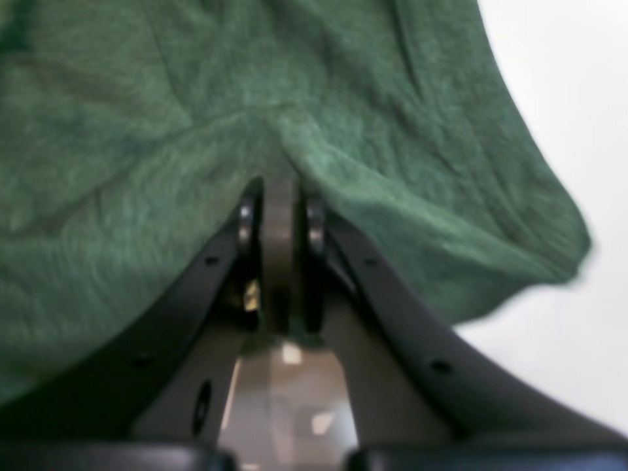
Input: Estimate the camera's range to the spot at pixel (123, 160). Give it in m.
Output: 0.131 m.
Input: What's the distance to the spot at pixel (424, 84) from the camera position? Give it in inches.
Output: About 5.9 in from the camera.
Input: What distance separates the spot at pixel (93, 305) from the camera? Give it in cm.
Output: I'd say 12.5 cm.
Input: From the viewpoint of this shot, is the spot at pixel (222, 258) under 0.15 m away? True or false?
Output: true
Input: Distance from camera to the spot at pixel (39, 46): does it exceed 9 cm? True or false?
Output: true
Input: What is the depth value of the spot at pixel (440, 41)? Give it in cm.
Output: About 15.2 cm from the camera.
